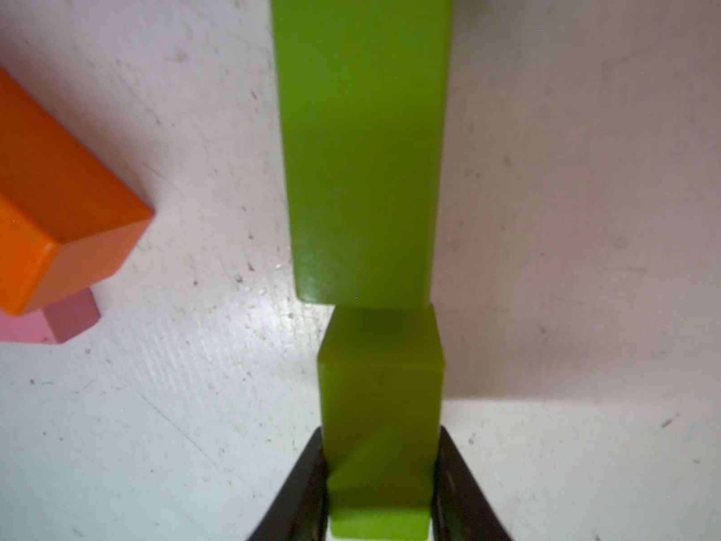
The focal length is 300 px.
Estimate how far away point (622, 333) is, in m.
0.094
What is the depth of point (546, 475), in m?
0.118
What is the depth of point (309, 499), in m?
0.068
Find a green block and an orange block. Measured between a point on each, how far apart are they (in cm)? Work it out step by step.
Green block: at (370, 449), depth ≈ 7.8 cm
Orange block: at (57, 222), depth ≈ 7.1 cm
Offset in the image plane ≈ 9.0 cm
Depth offset = 7.8 - 7.1 = 0.7 cm
Straight-line distance = √(offset in the image plane² + depth offset²) = √(9.0² + 0.7²) = 9.0 cm
